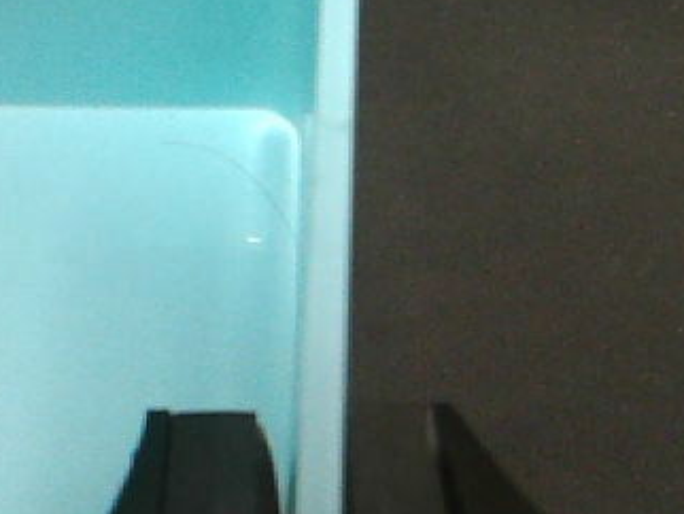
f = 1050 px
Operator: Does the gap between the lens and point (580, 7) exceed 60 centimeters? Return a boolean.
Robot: True
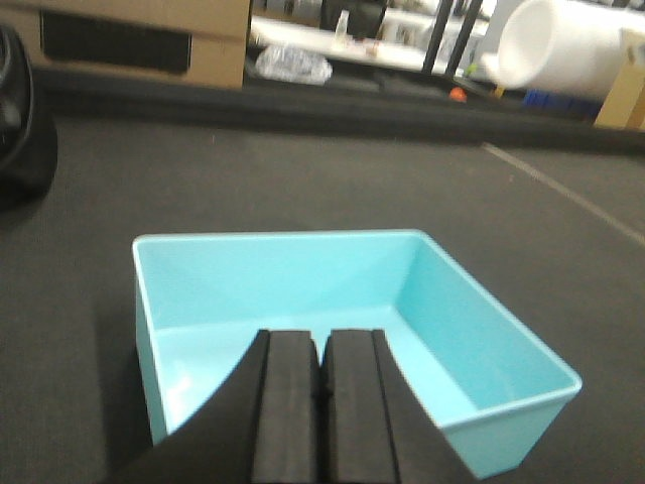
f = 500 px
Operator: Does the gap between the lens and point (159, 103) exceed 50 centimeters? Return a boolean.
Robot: True
